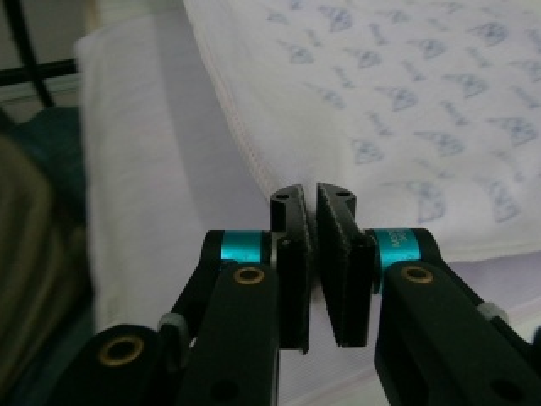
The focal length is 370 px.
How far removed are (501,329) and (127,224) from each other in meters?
0.191

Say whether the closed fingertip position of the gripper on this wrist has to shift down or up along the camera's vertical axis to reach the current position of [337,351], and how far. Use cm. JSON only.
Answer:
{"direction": "down", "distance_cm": 6.2}

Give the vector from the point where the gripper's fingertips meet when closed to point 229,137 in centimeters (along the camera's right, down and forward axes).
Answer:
(-3.7, -5.1, 13.8)

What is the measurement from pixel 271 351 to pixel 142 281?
151mm

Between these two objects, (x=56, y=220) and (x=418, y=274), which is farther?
(x=56, y=220)

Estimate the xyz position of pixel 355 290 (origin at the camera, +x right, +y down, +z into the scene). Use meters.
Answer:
(0.019, 0.019, 0.081)

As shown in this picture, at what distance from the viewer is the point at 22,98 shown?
1.174 metres

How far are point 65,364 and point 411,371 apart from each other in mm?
270

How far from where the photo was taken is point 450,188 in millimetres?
187

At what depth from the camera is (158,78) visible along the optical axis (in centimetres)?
29.0

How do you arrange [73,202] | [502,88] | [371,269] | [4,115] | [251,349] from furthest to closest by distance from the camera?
[4,115]
[73,202]
[502,88]
[371,269]
[251,349]

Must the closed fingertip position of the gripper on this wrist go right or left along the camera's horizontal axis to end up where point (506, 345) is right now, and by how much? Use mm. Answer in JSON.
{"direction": "right", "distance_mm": 24}

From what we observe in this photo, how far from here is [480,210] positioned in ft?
0.605

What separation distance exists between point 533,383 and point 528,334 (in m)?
0.161

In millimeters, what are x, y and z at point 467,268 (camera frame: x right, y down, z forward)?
(104, 34, 193)

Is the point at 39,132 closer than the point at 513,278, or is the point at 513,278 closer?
the point at 513,278

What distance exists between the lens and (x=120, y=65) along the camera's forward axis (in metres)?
0.301

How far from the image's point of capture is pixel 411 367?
0.208ft

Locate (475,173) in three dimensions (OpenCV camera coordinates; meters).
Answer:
(0.112, -0.016, 0.199)

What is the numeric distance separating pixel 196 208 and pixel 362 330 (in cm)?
14.9

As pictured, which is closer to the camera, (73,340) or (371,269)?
(371,269)

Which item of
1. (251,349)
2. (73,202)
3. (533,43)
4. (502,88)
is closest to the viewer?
(251,349)

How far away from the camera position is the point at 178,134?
0.827ft

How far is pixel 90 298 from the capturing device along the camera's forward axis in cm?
29.3

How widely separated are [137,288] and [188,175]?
0.077m

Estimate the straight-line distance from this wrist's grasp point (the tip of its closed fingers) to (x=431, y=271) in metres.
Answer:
0.047

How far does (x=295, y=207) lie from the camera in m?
0.101
